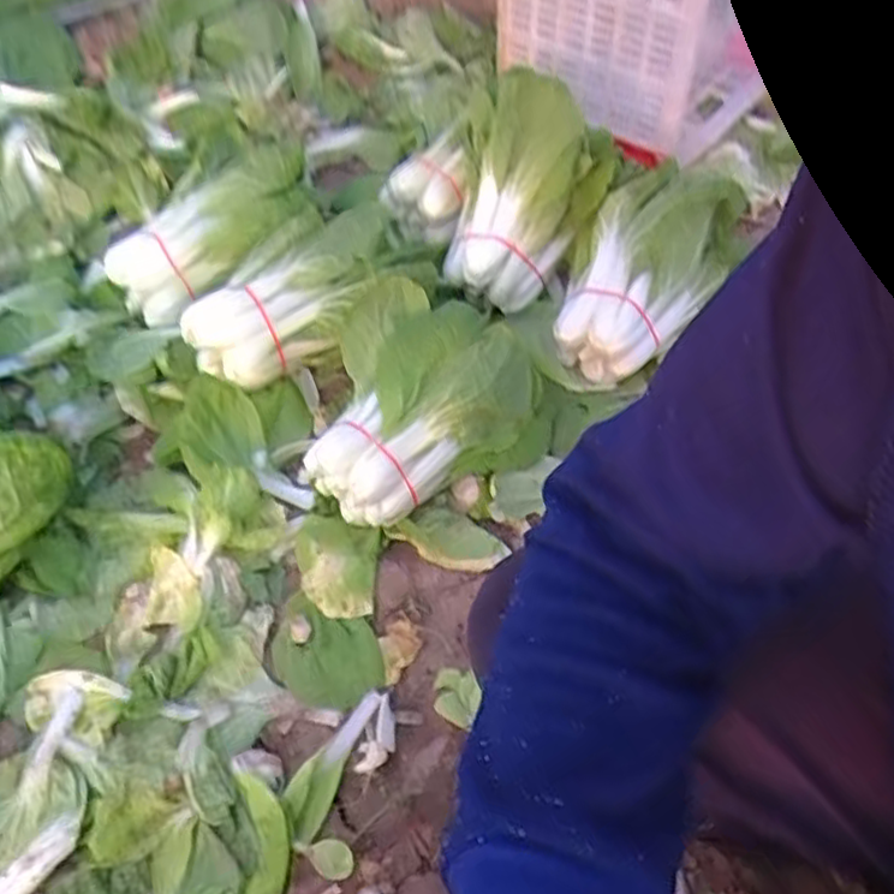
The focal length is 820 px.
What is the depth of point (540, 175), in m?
0.951
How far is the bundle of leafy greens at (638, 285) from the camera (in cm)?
94.0
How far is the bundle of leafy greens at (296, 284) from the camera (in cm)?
93.6
